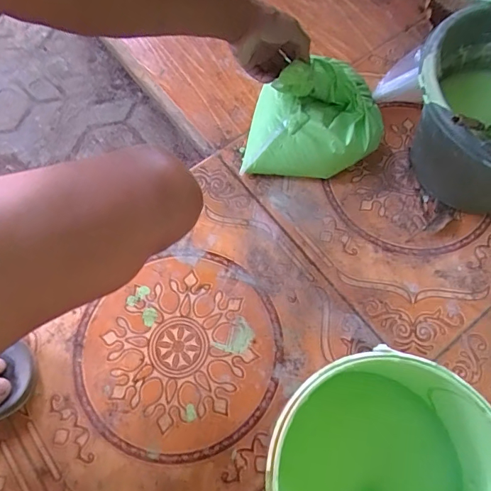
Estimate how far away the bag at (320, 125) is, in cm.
57.9
